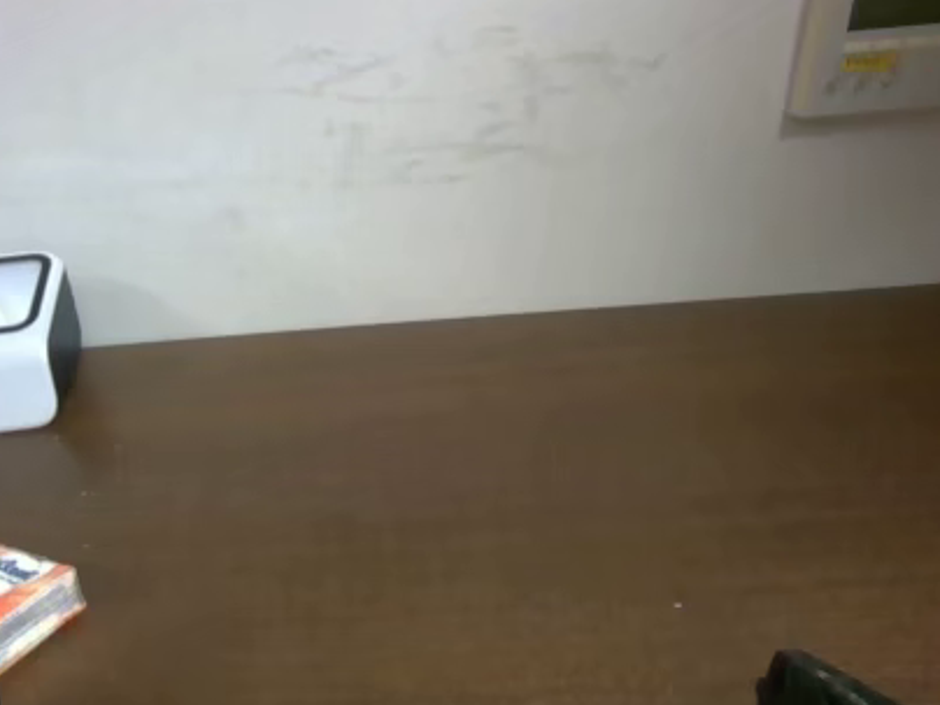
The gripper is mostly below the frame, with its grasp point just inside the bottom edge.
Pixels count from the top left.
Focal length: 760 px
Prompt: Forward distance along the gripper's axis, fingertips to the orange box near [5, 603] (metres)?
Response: 0.189 m forward.

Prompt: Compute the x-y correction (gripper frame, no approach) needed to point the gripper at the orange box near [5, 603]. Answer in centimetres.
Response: It's 15.8 cm to the left and 13.9 cm down in the gripper's frame.

